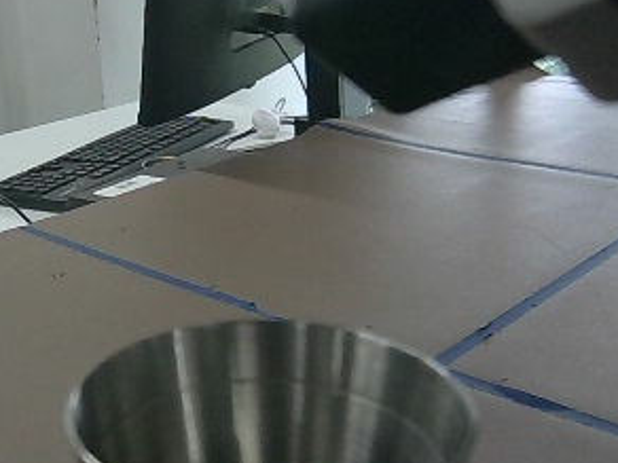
Compute the depth of the spot at 570,227 in camera coordinates. Tell me briefly.
Approximately 30.8 in.
Distance of the spot at 390,377 from the lens? Tell me briefly.
The depth is 9.5 in.
In terms of distance from the camera, by what margin does the spot at 191,140 exceed the spot at 572,440? Tell me briefly.
Roughly 36.1 in.
What distance separates the spot at 191,140 from the spot at 570,227? Tell me briefly.
About 28.9 in apart.
